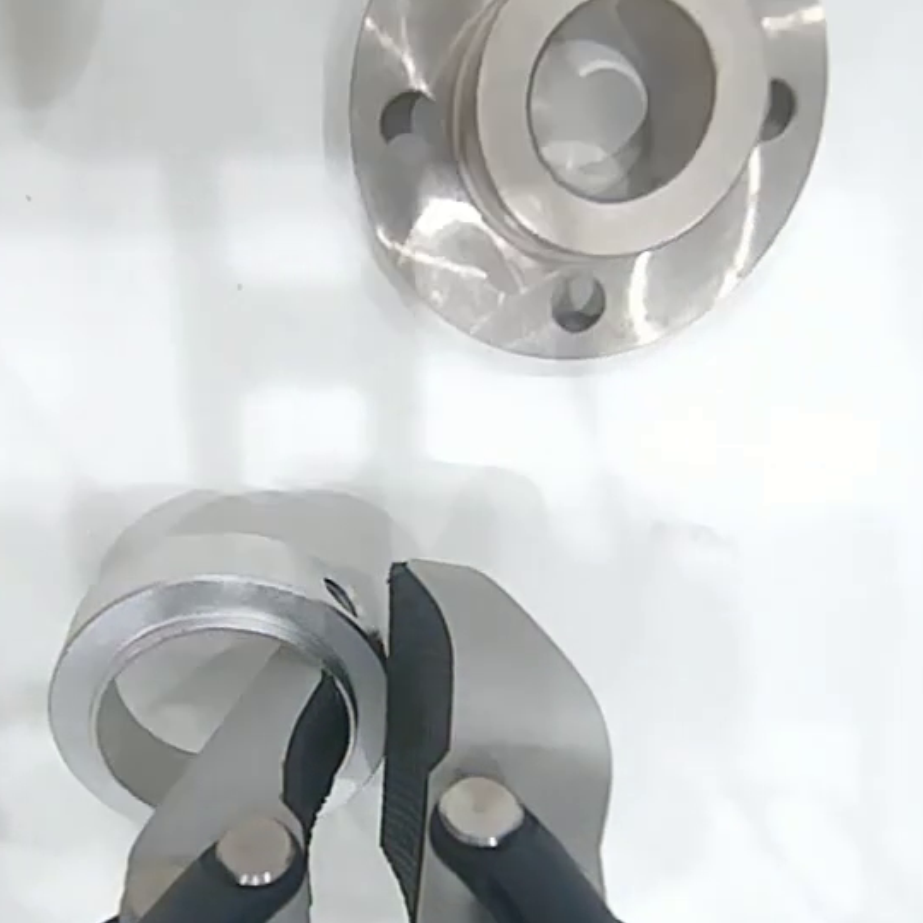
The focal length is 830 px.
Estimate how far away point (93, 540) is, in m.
0.136
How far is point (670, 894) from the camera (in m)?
0.164
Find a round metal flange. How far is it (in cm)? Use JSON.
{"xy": [587, 98], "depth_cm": 10.5}
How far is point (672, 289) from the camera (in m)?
0.113
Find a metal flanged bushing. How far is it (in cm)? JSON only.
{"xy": [176, 587], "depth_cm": 11.4}
